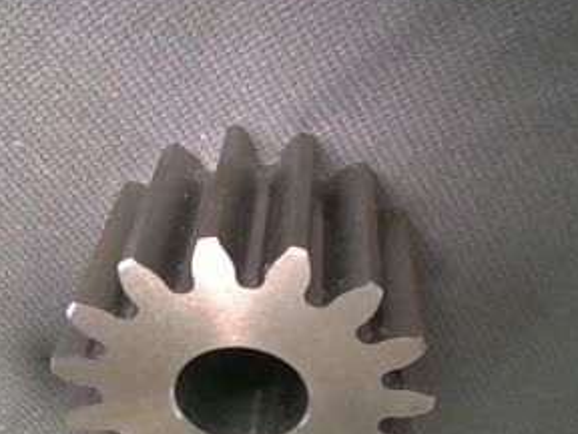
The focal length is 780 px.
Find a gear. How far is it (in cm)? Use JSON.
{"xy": [243, 334], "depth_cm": 7.8}
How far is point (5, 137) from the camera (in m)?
0.094
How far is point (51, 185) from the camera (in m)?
0.098
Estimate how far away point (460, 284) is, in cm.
10.3
